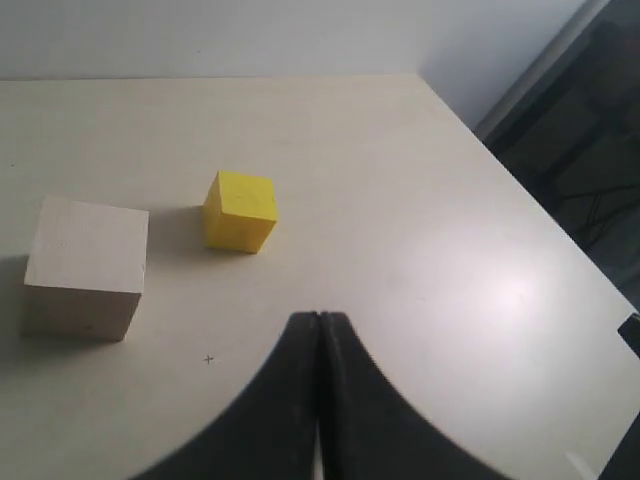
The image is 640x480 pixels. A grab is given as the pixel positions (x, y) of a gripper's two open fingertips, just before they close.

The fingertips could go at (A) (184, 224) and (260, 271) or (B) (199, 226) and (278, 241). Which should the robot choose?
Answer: B

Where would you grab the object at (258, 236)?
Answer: [[202, 190], [275, 228]]

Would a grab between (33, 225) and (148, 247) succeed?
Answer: Yes

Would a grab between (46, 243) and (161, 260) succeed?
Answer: No

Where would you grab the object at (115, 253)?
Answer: [[24, 257], [146, 261]]

